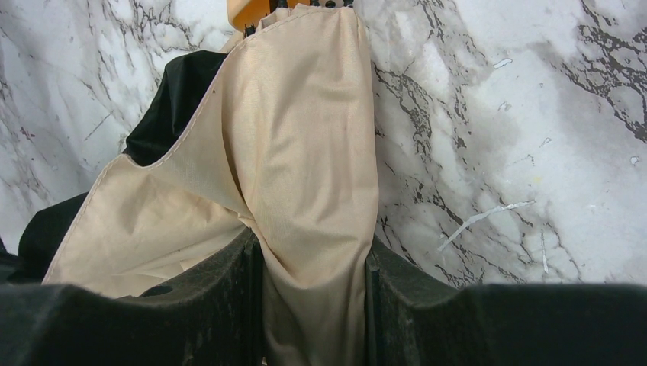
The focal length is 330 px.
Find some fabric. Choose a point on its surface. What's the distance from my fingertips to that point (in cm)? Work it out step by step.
Where the fingertips would meet: pixel (313, 226), depth ≈ 14.9 cm
Fabric: pixel (265, 167), depth ≈ 10.4 cm
Forward = object depth − fingertip depth = 10.4 − 14.9 = -4.5 cm
Right of the fingertips ≈ -1.3 cm
Down from the fingertips ≈ -2.4 cm
Total distance = √(forward² + right² + down²) = √((-4.5)² + (-1.3)² + (-2.4)²) = 5.3 cm
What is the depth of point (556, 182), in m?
0.129
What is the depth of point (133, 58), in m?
0.187
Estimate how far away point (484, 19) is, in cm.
13.0
